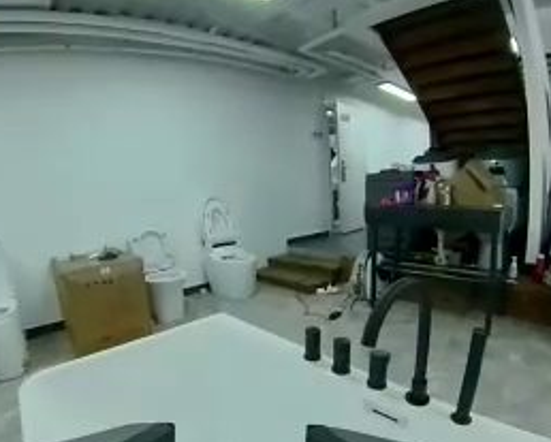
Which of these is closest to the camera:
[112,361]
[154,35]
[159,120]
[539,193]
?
[112,361]

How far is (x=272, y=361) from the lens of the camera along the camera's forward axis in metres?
0.857

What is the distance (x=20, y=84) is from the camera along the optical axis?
2.187 metres

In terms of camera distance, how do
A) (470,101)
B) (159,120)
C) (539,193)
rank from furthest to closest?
(470,101), (159,120), (539,193)

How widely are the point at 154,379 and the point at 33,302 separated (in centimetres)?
220.0

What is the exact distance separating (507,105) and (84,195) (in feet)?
15.096

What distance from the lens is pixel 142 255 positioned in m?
2.741

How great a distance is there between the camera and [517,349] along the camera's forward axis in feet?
5.739

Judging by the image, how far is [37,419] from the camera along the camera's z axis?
21.19 inches

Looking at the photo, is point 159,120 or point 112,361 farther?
point 159,120

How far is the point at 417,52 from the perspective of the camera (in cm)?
345.0

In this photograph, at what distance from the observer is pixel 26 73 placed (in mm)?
2217

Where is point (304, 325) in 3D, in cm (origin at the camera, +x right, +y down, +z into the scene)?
(23.2, 80.1, 239.9)

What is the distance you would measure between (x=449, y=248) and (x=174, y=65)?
3169 millimetres

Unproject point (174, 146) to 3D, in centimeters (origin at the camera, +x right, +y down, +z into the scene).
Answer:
(-101.5, -77.9, 318.8)

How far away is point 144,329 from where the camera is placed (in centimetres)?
216.8

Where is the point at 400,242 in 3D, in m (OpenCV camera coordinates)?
(1.152, 0.177, 2.907)

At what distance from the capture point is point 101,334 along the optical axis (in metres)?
1.945

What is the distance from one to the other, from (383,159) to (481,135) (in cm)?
204.3

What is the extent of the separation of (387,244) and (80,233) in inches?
111.91

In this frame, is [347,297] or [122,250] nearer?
[122,250]

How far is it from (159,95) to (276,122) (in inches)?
62.04
